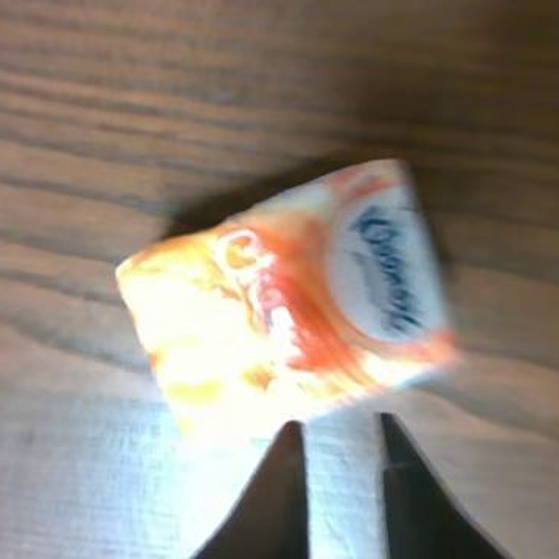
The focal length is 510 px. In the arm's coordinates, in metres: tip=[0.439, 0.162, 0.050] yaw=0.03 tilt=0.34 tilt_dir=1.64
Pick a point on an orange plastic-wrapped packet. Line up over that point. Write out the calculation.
Orange plastic-wrapped packet: at (288, 302)
Spot straight below the gripper: (327, 411)
Gap right in the picture ≈ -0.009 m
Gap up in the picture ≈ 0.027 m
Picture right, in the arm's axes = (cos(yaw), sin(yaw)) = (cos(0.03), sin(0.03)) = (1.000, 0.030)
Picture up, in the arm's axes = (-sin(yaw), cos(yaw)) = (-0.030, 1.000)
Move = gap right × picture right + gap up × picture up = -0.009 × (1.000, 0.030) + 0.027 × (-0.030, 1.000) = (-0.010, 0.027) m
Goal = tip + move = (0.439, 0.162) + (-0.010, 0.027) = (0.429, 0.189) m
Length of the move = √((-0.010)² + 0.027²) = 0.029 m
Lined up already (within 0.02 m)? 0.029 ≥ 0.02, so no
